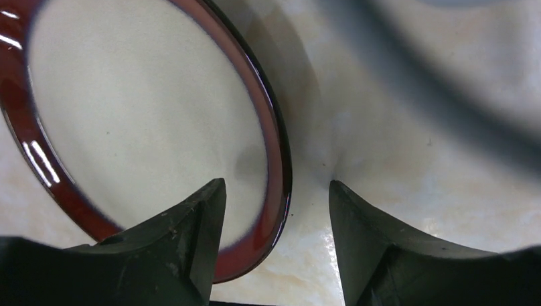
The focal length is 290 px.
From where the picture was taken, the point at column 300, row 82 is about 13.2 cm away.
The estimated depth of the point at column 495, row 179 from the camera is 11.9 cm.
Looking at the point at column 475, row 175 and the point at column 61, row 227, what sits nearer the lens is the point at column 475, row 175.
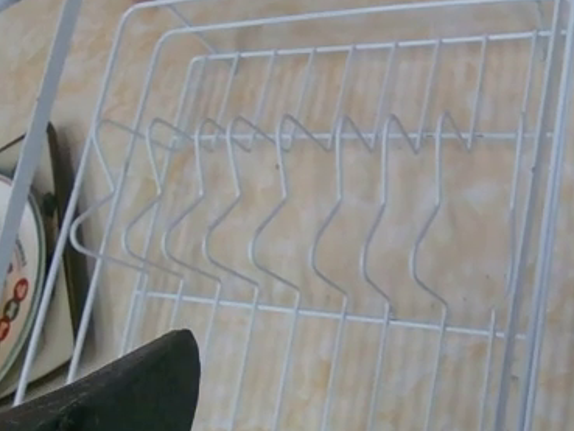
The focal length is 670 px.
From where the picture was taken, the point at column 374, row 223 is about 40.8 cm away.
The estimated depth of the point at column 171, row 38 from the camera is 56.7 cm.
Looking at the point at column 344, row 140 and the point at column 14, row 153, what sits nearer the lens is the point at column 344, row 140.
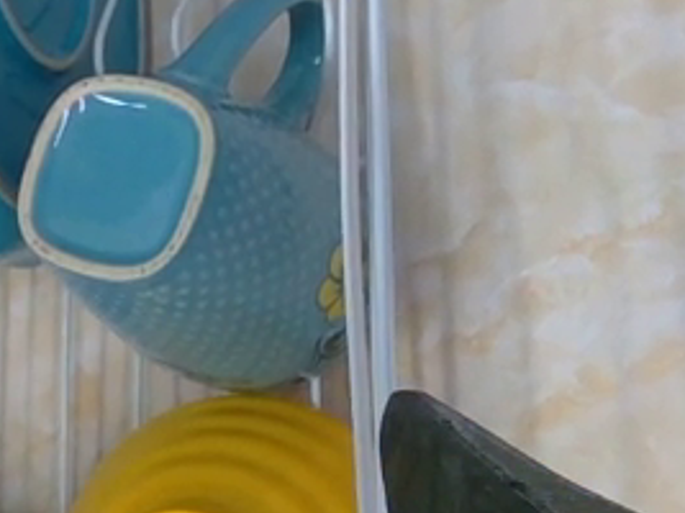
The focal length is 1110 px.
From where the picture was taken, the point at column 463, row 501 is about 12.0 cm away.
The estimated depth of the point at column 224, row 403 from the camera is 34.0 cm.
Looking at the point at column 50, row 439 and the point at column 504, row 457, what sits nearer the lens is the point at column 504, row 457.
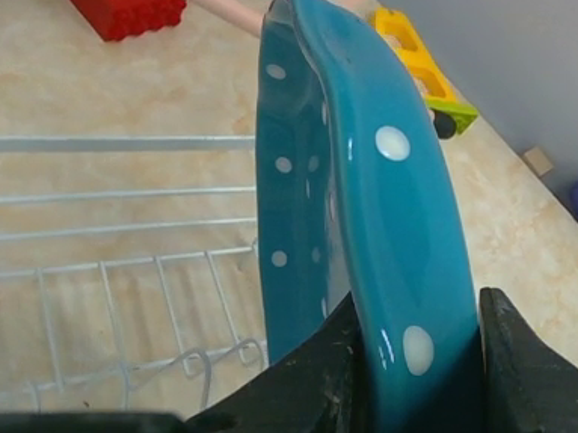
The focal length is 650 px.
From where the picture was taken, the point at column 365, row 388 is about 10.0 cm away.
The estimated depth of the point at column 370, row 335 from the camera is 10.3 cm.
Looking at the point at column 38, row 275 and the point at column 296, row 228, what sits nearer the lens is the point at column 296, row 228.
